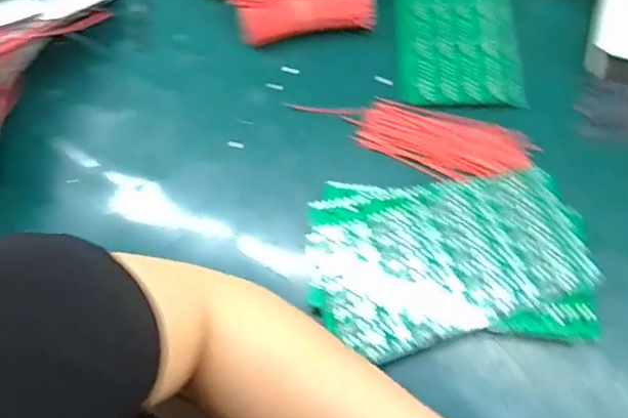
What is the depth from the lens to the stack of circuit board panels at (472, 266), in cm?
43.4
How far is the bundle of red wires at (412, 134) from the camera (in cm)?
49.0
